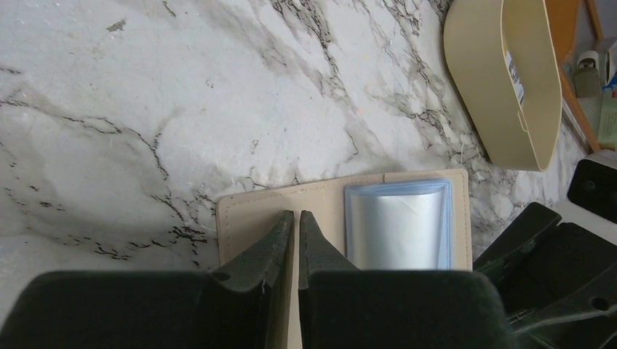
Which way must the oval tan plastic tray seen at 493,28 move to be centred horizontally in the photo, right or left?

Left

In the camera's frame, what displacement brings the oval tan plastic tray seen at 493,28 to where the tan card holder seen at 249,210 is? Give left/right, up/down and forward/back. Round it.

6 inches to the left, 4 inches down, 2 inches back

